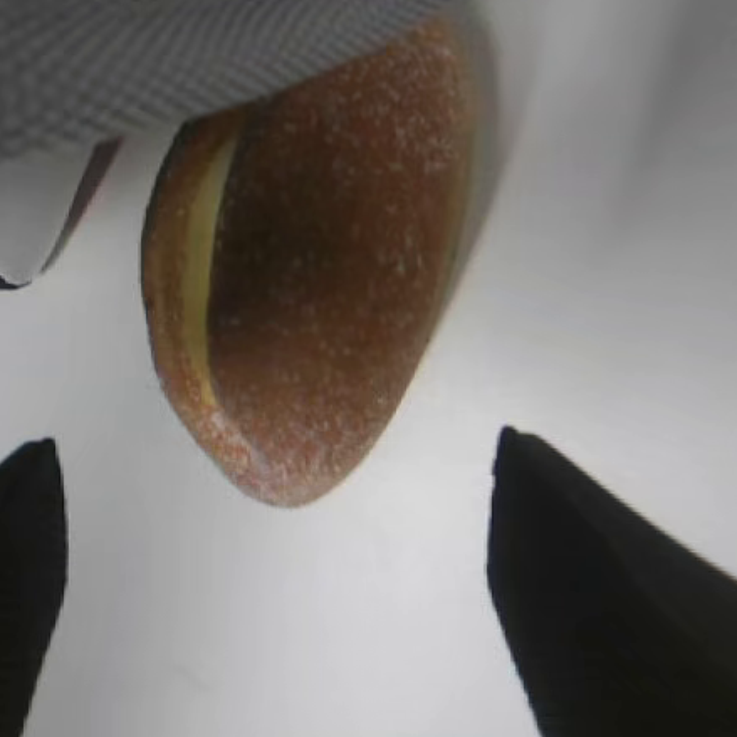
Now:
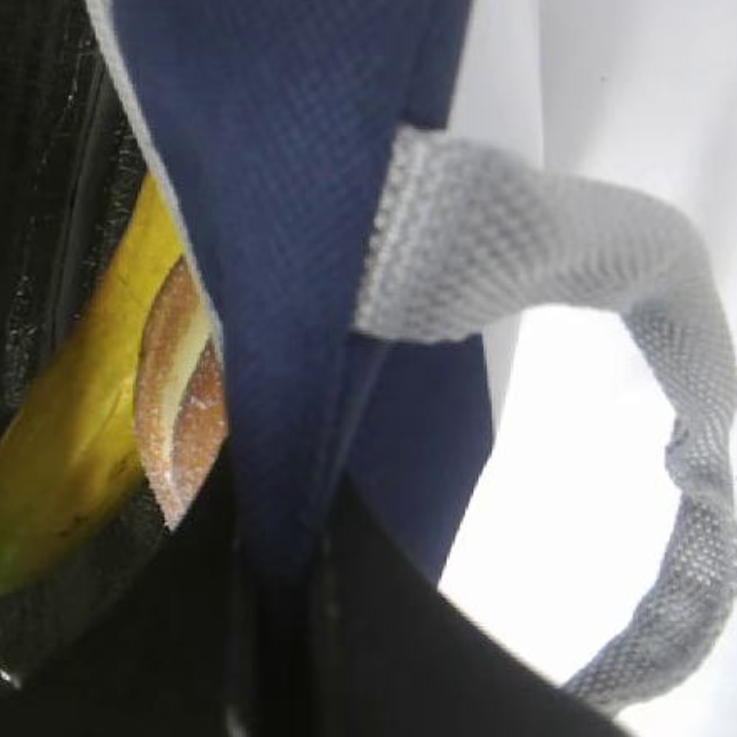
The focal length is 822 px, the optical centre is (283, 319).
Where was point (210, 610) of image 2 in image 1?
on the gripper
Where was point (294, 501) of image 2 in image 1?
on the gripper
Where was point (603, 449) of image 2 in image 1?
out of view
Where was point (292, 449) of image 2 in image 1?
moved
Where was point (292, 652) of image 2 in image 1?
on the gripper
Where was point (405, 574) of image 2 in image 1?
on the gripper
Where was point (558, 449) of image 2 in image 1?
out of view
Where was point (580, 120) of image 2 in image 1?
out of view
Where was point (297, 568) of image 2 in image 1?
on the gripper
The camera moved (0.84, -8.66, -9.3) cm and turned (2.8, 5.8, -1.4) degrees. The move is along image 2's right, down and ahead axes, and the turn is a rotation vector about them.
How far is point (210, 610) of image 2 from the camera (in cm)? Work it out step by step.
Match in image 1: it moves with the camera, so can't triangulate
Depth ≈ 7.6 cm
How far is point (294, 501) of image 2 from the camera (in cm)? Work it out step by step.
Match in image 1: it moves with the camera, so can't triangulate
Depth ≈ 9.8 cm
